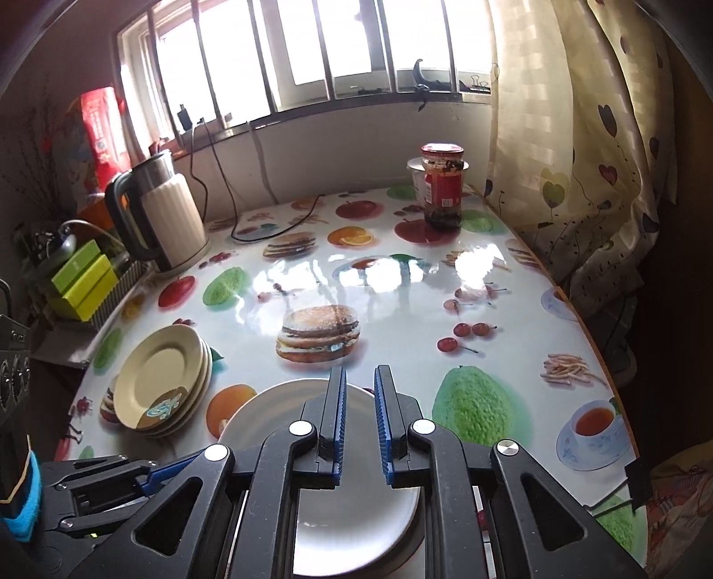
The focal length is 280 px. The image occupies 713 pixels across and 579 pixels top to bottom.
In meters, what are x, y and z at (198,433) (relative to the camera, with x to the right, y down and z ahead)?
(-0.160, 0.133, 0.221)

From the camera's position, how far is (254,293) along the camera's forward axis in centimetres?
37.3

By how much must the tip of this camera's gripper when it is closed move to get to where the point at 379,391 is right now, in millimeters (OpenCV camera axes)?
(8, -2, -27)

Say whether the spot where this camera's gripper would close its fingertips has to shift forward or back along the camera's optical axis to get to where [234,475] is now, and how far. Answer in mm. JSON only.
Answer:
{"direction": "back", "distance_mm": 69}

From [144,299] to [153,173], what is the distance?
24.1 centimetres

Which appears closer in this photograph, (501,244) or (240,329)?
(240,329)

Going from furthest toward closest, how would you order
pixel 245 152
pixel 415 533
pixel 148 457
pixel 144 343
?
pixel 245 152, pixel 144 343, pixel 148 457, pixel 415 533

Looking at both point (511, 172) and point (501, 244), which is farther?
point (511, 172)

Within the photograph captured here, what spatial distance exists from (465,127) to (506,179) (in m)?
0.167

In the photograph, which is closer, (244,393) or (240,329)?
(244,393)

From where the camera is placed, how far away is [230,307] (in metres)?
0.356

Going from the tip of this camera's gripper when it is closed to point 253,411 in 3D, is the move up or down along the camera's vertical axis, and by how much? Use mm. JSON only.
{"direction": "down", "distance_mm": 30}

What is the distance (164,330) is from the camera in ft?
0.965

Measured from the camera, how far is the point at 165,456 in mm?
200

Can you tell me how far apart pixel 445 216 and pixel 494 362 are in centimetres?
25.7

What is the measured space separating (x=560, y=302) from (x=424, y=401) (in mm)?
216

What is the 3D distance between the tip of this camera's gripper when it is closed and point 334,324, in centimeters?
17.9

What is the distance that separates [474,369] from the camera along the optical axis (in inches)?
9.30

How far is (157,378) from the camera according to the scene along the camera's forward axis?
9.81 inches

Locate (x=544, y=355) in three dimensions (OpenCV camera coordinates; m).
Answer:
(0.191, 0.054, 0.227)

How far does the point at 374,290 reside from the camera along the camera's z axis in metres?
0.339

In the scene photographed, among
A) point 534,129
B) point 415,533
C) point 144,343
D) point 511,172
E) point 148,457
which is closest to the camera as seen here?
point 415,533

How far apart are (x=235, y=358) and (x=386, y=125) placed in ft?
1.816

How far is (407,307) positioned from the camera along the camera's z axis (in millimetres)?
309

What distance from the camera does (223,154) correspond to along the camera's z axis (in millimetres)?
554

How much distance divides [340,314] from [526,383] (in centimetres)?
21.4

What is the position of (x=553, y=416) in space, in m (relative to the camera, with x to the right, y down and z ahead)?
(0.175, 0.101, 0.181)
